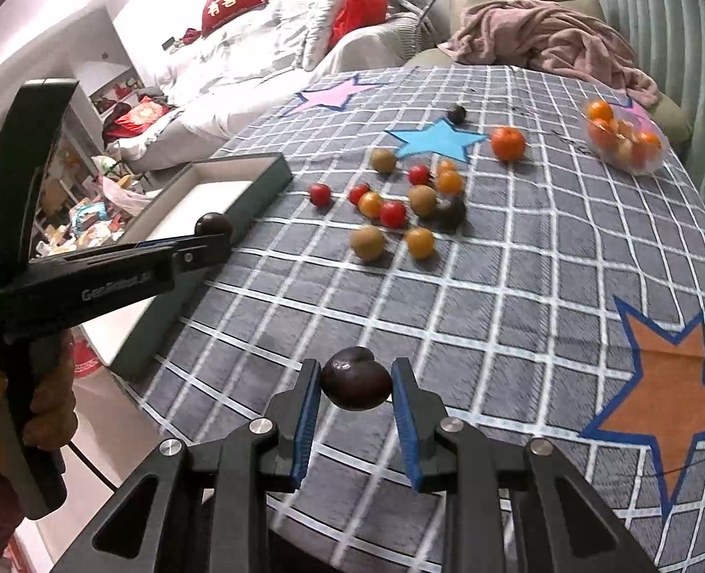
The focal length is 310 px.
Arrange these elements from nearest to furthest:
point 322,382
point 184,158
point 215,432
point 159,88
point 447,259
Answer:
point 322,382 → point 215,432 → point 447,259 → point 184,158 → point 159,88

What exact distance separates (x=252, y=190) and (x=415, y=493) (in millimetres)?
288

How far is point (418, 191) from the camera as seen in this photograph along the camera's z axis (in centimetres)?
23.0

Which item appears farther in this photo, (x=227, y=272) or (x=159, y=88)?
(x=159, y=88)

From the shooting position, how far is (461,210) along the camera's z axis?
0.214 metres

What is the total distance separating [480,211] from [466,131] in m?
0.153

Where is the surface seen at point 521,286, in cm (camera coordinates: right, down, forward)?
(11.1, 0.0, 17.9)

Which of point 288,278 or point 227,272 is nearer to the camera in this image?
point 288,278

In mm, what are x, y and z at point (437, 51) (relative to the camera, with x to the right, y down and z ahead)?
(279, -778, 757)

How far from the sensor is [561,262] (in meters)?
0.181

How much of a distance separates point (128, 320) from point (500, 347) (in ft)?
1.134

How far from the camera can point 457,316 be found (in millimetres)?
181

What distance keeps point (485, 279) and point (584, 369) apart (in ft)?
0.295

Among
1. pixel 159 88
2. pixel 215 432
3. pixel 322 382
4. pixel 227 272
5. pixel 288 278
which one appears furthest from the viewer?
pixel 159 88

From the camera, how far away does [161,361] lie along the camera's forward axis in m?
0.221

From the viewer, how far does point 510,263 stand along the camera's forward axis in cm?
19.2

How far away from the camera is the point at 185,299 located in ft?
0.803

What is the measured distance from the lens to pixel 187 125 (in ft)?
4.651

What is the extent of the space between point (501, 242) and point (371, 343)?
0.121 meters

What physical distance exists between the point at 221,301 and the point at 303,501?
174mm

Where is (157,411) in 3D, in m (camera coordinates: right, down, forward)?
(-0.155, 0.098, 0.190)

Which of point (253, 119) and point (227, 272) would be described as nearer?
point (227, 272)

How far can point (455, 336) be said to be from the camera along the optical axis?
174 millimetres
